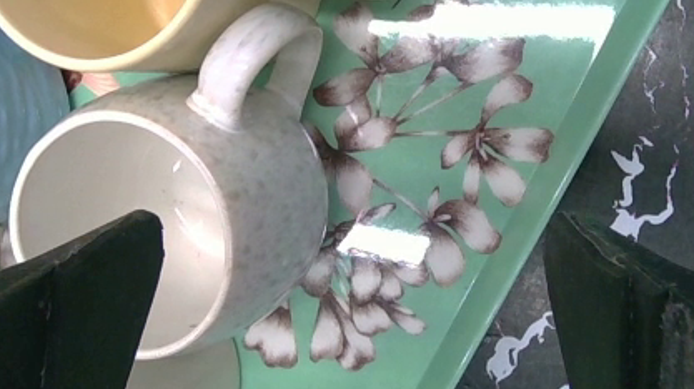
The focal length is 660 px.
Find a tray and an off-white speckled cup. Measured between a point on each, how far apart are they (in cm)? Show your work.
Tray: pixel (531, 14), depth ≈ 24.9 cm
Off-white speckled cup: pixel (207, 152), depth ≈ 19.1 cm
Offset across the image ≈ 12.0 cm
Depth offset = 24.9 − 19.1 = 5.8 cm
Straight-line distance = √(offset across the image² + depth offset²) = √(12.0² + 5.8²) = 13.3 cm
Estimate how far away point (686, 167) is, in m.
0.248
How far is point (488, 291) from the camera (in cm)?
25.7
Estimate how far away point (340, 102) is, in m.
0.268
